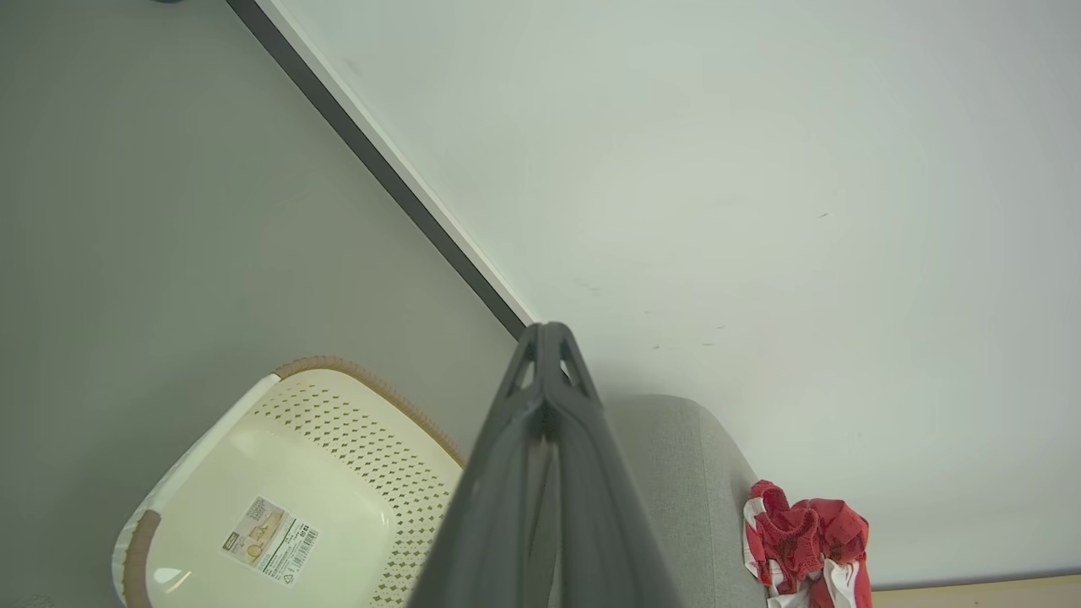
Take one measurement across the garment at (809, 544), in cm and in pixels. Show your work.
True size ≈ 16.8 cm
Edges: (743, 544), (866, 544)
Apparent size = 866 - 743 = 123 px
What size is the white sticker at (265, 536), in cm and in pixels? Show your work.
True size ≈ 8.2 cm
Edges: (239, 522), (306, 559)
Apparent size = √((306 - 239)² + (559 - 522)²) = 77 px
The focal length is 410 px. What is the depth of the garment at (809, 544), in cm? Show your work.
Depth = focal length · true size / apparent size = 410 · 16.8 / 123 = 56.0 cm
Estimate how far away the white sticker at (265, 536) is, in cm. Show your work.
Depth = focal length · true size / apparent size = 410 · 8.2 / 77 = 43.7 cm
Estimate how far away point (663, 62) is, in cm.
51.8
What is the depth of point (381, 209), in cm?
68.9
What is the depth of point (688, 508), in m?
0.580
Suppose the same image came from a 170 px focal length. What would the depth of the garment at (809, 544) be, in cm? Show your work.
Depth = focal length · true size / apparent size = 170 · 16.8 / 123 = 23.2 cm
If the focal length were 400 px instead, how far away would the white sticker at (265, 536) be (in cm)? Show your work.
Depth = focal length · true size / apparent size = 400 · 8.2 / 77 = 42.6 cm
